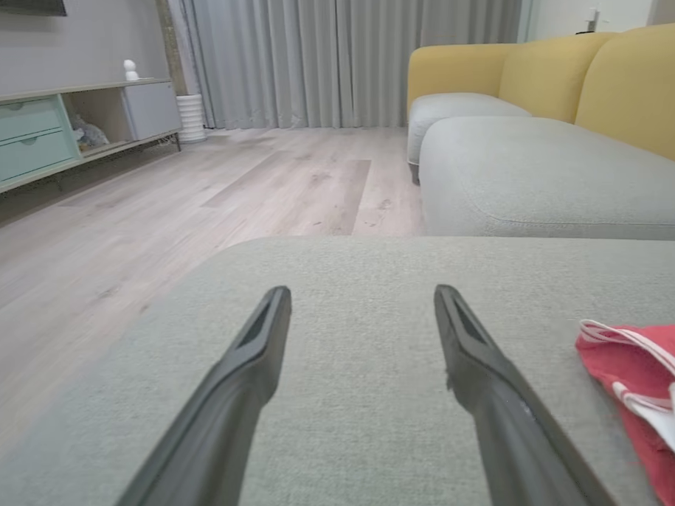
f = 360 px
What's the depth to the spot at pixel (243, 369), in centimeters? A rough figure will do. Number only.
7

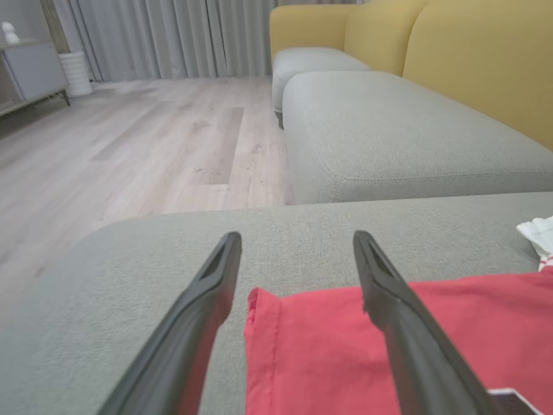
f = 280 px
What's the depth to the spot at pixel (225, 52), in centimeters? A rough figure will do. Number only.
323

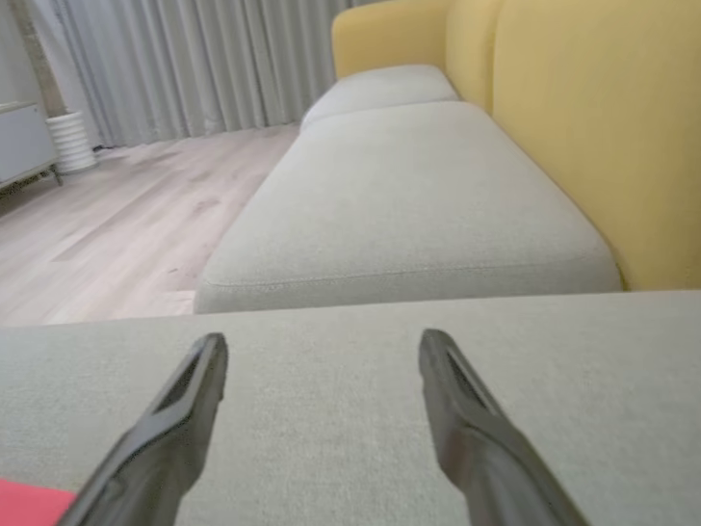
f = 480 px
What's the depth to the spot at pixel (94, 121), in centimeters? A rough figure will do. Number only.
372

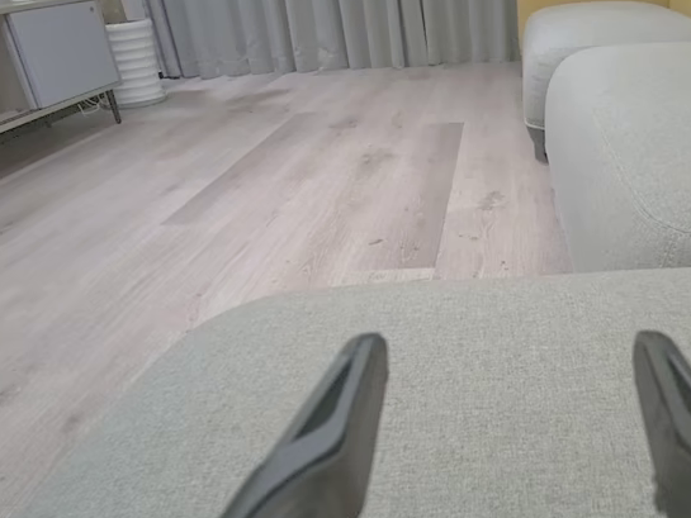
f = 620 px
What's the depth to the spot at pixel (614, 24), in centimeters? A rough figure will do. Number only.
182

